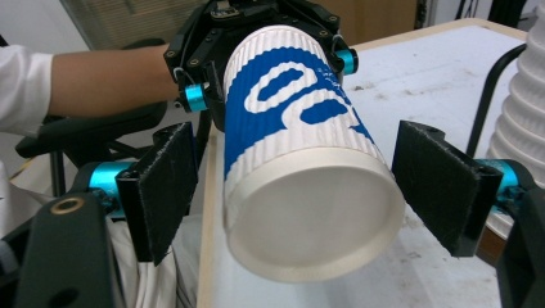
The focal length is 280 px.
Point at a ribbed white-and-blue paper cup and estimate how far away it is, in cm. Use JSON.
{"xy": [315, 208], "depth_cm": 9.3}
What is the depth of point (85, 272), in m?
0.05
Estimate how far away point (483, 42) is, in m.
0.47
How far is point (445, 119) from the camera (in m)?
0.33
